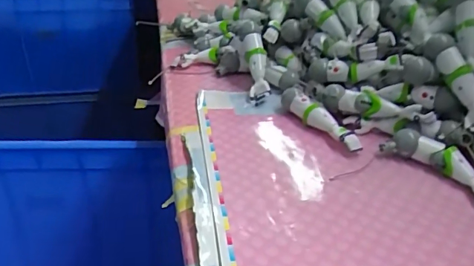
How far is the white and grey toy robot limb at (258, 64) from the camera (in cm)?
68.7
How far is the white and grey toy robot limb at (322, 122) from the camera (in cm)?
59.6
